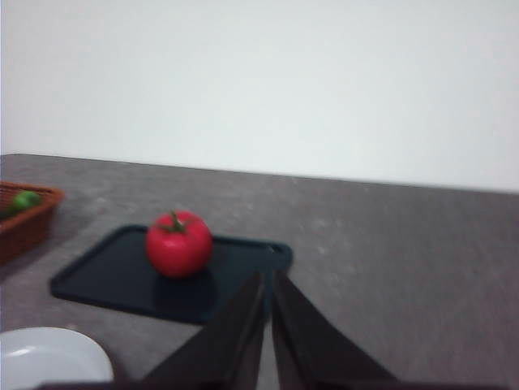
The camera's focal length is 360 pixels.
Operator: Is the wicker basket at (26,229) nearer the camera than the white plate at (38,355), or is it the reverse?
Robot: The white plate is closer.
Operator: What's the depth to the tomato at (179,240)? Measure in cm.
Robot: That's 41.2cm.
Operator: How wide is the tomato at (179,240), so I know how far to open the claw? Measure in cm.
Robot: I'd estimate 7.4cm.
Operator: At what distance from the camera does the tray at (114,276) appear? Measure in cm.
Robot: Roughly 44.4cm.
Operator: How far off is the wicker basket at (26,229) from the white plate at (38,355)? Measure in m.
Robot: ~0.211m
